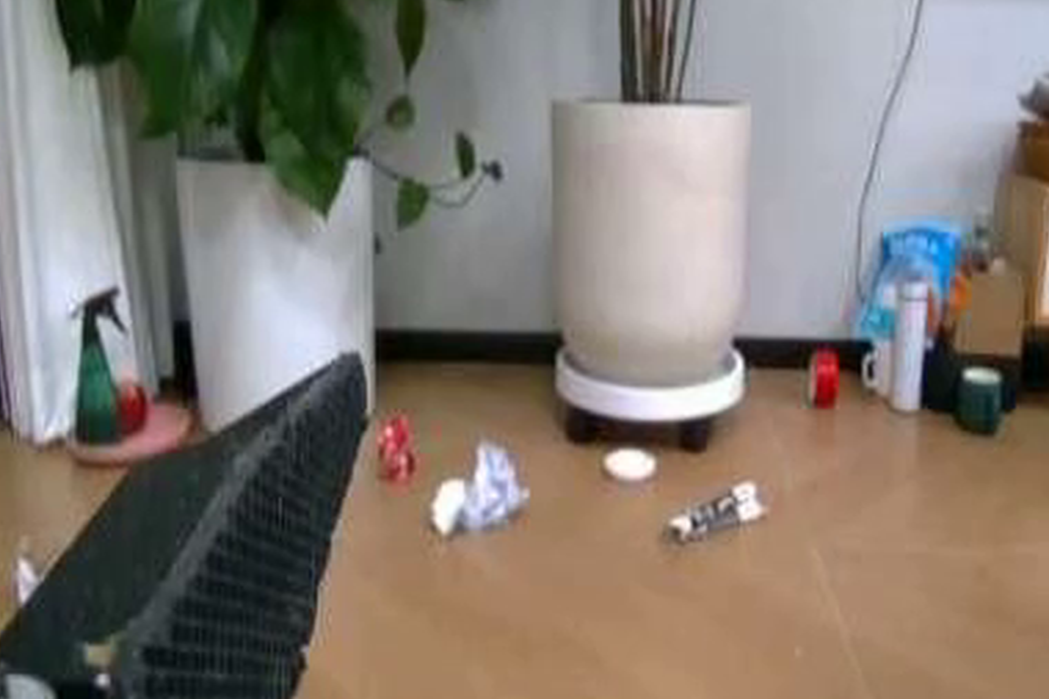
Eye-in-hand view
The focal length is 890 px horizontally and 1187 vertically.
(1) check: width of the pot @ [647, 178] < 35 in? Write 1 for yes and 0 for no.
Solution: 1
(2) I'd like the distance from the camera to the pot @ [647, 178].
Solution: 161.6 cm
